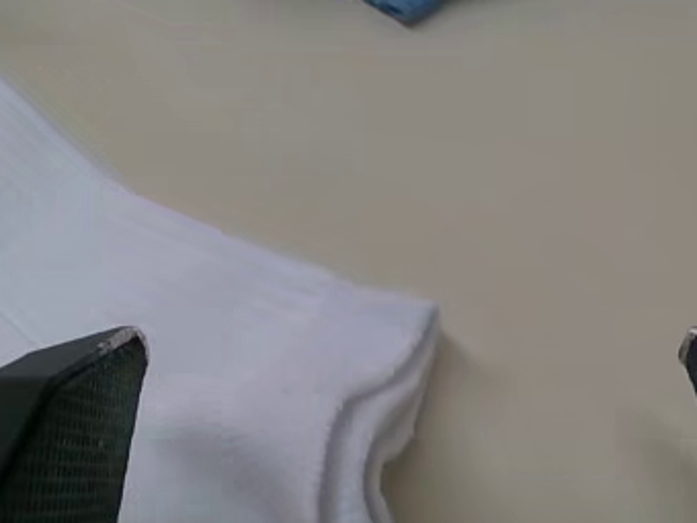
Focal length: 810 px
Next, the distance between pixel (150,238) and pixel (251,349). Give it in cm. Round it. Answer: about 5 cm
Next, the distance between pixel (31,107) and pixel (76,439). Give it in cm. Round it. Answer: about 15 cm
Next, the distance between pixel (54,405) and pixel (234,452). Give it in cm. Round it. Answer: about 5 cm
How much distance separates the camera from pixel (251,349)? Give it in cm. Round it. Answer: about 14 cm
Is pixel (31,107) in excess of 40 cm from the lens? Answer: nope
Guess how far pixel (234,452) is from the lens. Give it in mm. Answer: about 124 mm
